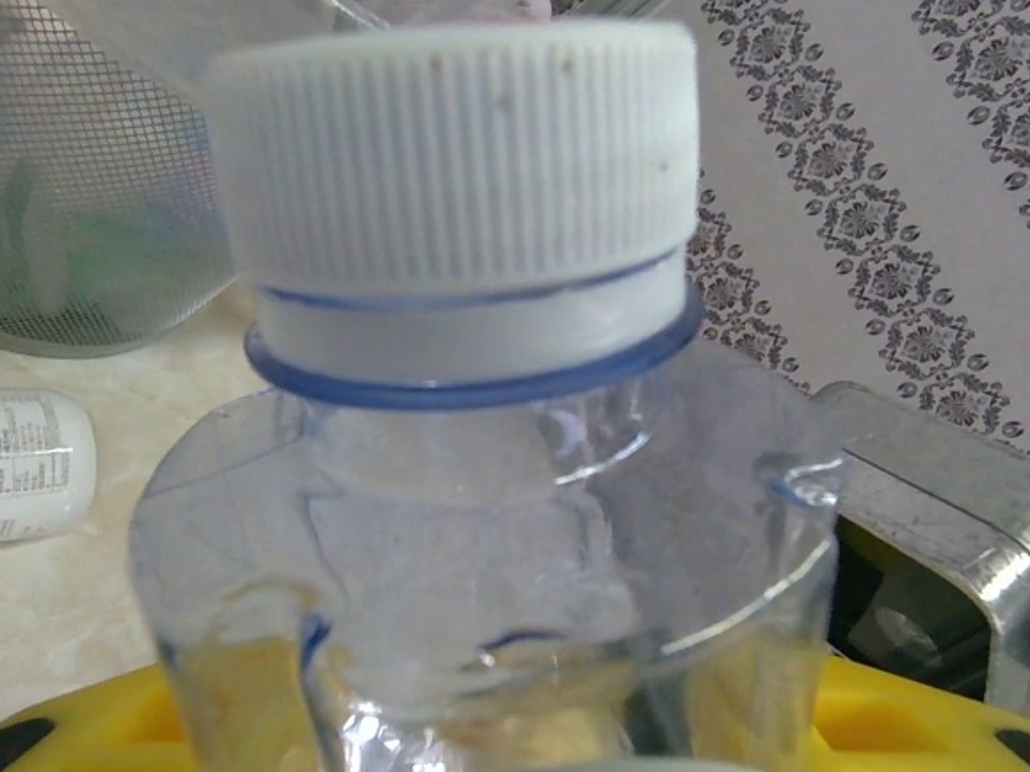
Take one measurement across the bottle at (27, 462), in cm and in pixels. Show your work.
Physical size ≈ 6.4 cm
Edge pixels: (27, 390), (27, 538)
Size in pixels = 538 − 390 = 148 px
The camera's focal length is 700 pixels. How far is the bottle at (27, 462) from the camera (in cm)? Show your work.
Depth = focal length × physical size ÷ size in pixels = 700 × 6.4 ÷ 148 = 30.3 cm
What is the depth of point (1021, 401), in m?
0.552
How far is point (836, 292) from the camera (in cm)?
61.8
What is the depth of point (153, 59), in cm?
20.0
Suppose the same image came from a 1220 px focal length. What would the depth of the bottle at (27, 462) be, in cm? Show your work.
Depth = focal length × physical size ÷ size in pixels = 1220 × 6.4 ÷ 148 = 52.8 cm
